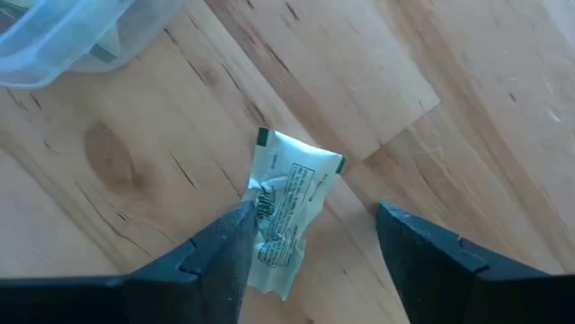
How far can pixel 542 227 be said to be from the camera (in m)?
0.093

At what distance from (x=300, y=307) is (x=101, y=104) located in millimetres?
92

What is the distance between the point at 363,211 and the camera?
9.3 cm

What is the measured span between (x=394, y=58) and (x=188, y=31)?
0.061 metres

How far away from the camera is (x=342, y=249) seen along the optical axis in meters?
0.095

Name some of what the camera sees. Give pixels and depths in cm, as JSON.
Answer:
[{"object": "packet", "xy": [289, 209], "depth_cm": 9.3}, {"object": "wood table", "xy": [467, 108], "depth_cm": 8.8}]

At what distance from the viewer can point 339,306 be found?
0.323 feet

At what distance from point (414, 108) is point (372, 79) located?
0.016m

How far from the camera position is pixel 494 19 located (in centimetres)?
8.3

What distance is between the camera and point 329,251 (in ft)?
0.313

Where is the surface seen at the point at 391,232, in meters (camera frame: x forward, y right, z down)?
(0.092, 0.032, 0.022)

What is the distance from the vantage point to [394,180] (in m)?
0.091

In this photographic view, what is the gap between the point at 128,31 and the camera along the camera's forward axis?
0.085 meters

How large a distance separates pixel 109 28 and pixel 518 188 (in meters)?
0.135

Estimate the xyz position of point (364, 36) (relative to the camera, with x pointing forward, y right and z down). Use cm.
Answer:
(8.5, 2.1, -3.7)
